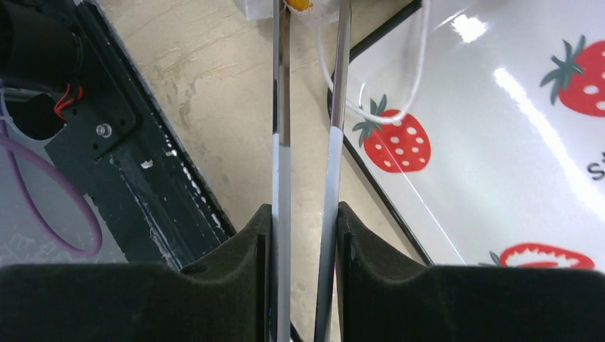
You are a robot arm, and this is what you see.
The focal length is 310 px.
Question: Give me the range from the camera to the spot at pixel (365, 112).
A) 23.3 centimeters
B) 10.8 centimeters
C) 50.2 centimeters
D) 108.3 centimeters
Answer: A)

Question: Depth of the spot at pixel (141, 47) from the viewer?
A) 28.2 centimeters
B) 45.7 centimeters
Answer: A)

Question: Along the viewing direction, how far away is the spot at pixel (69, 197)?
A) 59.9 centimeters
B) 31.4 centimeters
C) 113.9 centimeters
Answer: B)

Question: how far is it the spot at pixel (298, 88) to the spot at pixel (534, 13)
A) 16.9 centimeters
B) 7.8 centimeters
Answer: A)

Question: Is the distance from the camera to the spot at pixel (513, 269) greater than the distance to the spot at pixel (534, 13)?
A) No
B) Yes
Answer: A)

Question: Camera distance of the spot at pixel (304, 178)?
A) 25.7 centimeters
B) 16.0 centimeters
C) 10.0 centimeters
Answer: A)

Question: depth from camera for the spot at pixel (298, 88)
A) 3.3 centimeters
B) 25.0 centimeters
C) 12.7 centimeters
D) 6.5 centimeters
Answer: B)

